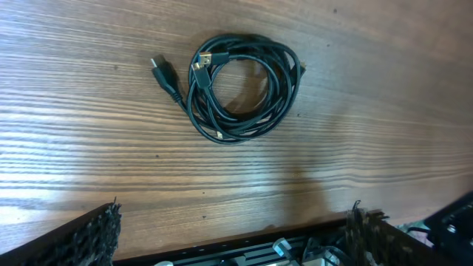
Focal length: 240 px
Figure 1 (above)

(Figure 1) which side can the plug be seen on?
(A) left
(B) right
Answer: A
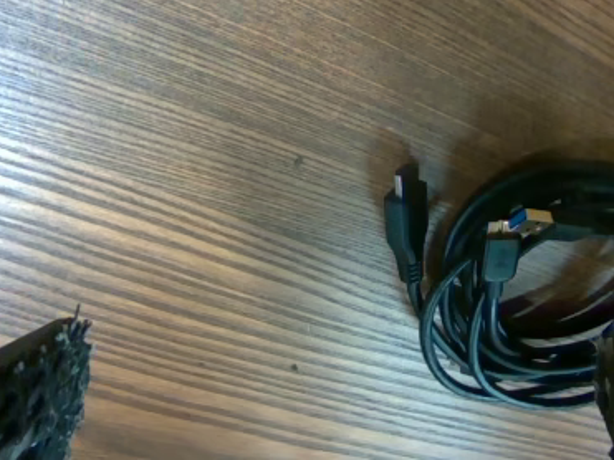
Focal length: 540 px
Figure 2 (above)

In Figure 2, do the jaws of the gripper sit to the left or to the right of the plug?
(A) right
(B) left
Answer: B
